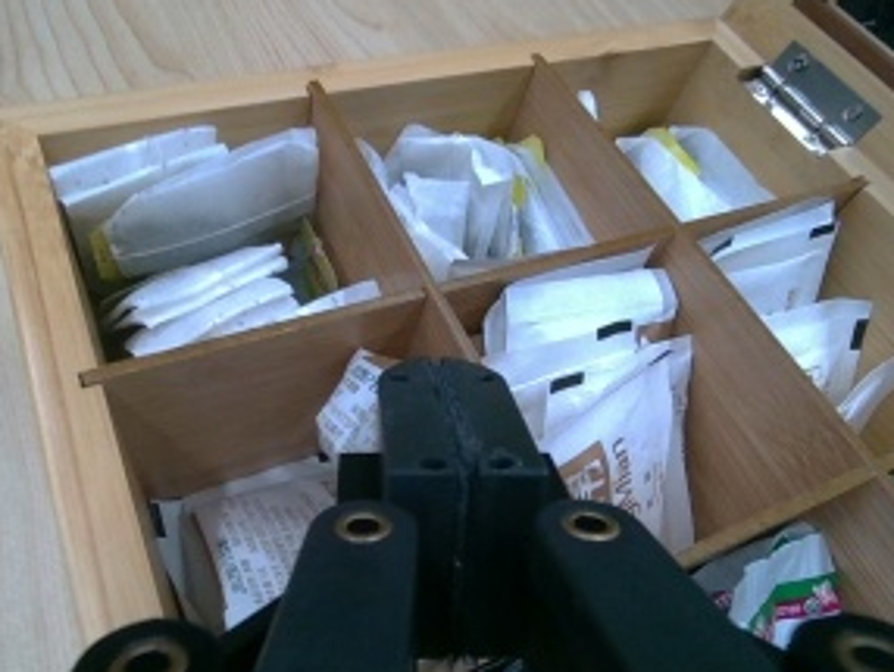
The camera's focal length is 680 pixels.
Q1. Looking at the hinge, how wide is it (cm)?
A1. My estimate is 1.9 centimeters.

Q2. If you measured the hinge with a tape, what would you get along its longest side (cm)?
A2. 3.6 centimeters.

Q3. Find the depth of the hinge. Report lengths in cm.
A3. About 20.5 centimeters from the camera.

